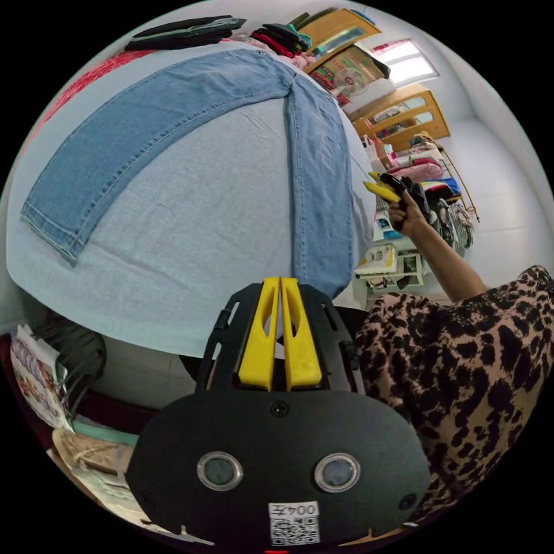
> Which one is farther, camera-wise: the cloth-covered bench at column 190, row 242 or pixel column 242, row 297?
The cloth-covered bench at column 190, row 242.
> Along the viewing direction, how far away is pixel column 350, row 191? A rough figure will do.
14 inches.
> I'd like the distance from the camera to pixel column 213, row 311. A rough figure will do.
7 inches.
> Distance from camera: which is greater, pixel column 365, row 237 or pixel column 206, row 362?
Pixel column 365, row 237.
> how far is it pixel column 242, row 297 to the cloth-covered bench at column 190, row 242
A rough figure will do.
4 inches.
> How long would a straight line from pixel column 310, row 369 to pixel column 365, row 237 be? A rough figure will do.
18 inches.
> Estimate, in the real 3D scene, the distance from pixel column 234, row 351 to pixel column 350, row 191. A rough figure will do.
18 inches.
